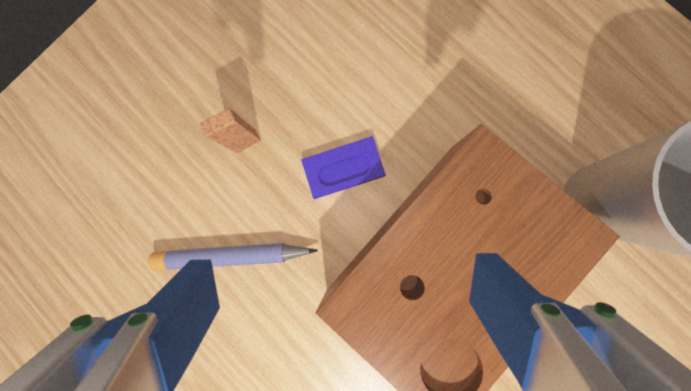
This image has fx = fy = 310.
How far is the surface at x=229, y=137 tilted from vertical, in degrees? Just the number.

0

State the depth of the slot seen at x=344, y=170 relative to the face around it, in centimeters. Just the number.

0.4

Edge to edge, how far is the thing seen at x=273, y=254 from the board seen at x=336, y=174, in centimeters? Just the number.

4.2

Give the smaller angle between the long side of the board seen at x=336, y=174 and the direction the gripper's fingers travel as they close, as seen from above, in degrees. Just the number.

17

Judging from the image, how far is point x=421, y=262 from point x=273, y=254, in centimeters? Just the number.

12.4

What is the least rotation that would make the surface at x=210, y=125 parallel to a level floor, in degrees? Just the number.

0

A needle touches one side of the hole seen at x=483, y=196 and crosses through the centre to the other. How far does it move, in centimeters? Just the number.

1.1

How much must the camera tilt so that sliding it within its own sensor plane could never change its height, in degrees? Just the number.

5

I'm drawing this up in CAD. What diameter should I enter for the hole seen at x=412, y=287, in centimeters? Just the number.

1.6

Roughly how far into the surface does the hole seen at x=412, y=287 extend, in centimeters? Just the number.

2.8

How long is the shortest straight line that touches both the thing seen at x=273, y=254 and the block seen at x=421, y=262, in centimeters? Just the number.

2.8

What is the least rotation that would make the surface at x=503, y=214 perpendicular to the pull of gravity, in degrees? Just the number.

0

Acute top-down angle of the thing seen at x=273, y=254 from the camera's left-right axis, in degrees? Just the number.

4

